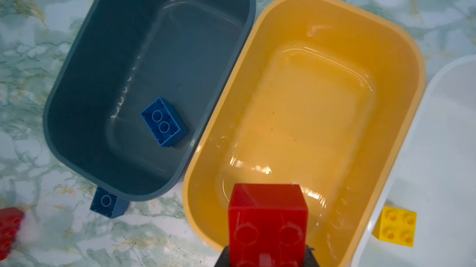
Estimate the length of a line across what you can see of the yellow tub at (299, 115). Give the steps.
True size ≈ 16.2 cm
Opposite edges: (220, 99), (389, 173)
Size in pixels = √((389 − 220)² + (173 − 99)²) = 184 px
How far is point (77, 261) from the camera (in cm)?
25.3
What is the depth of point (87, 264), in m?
0.252
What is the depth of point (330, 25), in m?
0.196
